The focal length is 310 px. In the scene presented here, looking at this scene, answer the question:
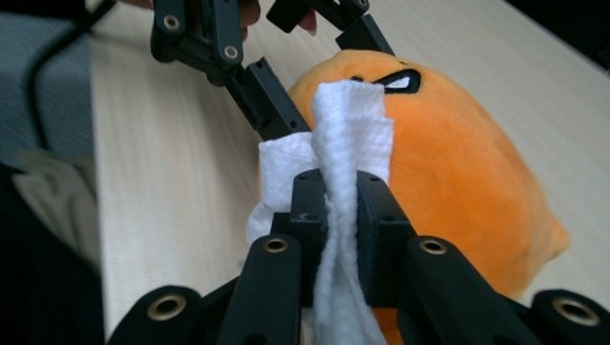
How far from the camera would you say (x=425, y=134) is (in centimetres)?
10.8

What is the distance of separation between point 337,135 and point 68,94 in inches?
52.17

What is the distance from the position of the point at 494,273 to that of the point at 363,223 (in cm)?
5.1

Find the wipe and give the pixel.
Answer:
(353, 135)

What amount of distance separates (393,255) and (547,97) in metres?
0.378

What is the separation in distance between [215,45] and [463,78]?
0.299 meters

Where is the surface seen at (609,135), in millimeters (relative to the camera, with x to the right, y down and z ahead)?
(306, -37, 313)

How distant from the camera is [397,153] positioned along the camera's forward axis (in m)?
0.108

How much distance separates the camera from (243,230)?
18.0 cm

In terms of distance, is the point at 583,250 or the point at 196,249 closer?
the point at 196,249

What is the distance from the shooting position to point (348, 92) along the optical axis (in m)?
0.098

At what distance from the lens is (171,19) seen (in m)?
0.117

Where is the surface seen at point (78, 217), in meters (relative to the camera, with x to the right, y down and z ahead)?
(-0.186, 0.037, 0.256)

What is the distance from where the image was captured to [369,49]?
17.5cm

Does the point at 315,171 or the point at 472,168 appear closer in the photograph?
the point at 315,171

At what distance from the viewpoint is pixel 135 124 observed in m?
0.215

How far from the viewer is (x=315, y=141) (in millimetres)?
98

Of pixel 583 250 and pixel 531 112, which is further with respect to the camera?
pixel 531 112
